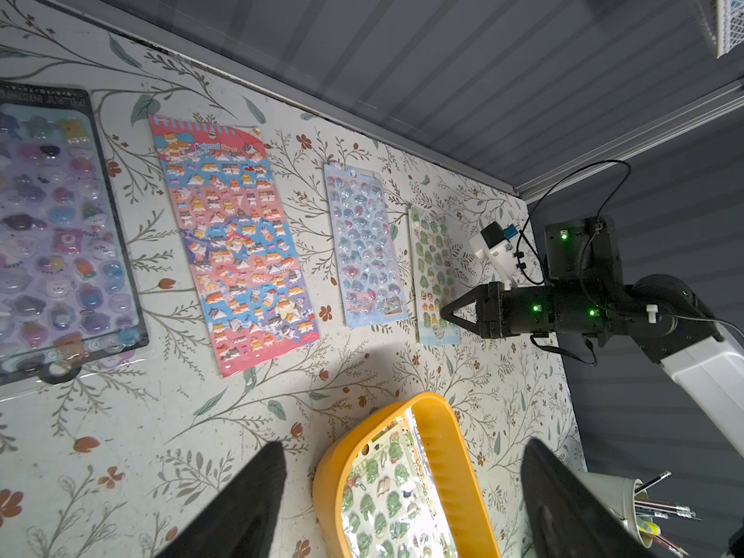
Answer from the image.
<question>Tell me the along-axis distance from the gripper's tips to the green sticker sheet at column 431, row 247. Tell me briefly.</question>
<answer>About 398 millimetres along the axis.</answer>
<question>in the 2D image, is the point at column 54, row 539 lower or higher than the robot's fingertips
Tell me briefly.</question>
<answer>The point at column 54, row 539 is lower in the 2D image.</answer>
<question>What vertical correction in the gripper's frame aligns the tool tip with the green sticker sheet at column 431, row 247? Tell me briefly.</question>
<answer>You'd move 93 millimetres down.</answer>
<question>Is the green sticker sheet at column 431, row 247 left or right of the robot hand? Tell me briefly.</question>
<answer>The green sticker sheet at column 431, row 247? right.</answer>
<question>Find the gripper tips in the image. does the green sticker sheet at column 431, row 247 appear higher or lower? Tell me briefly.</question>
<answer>In the image, the green sticker sheet at column 431, row 247 appears higher than the gripper tips.</answer>
